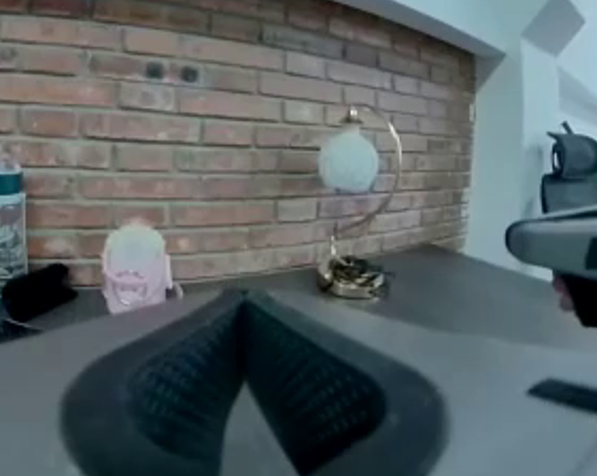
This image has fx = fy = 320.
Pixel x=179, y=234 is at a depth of 634 mm.
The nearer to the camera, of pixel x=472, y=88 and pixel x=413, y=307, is pixel x=413, y=307.
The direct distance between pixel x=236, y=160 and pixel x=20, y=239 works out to 440 mm.
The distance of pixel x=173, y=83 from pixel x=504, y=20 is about 1137 mm.
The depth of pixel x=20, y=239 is 428 mm.
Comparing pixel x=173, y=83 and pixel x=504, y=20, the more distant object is pixel x=504, y=20.
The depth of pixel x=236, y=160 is 651 mm.
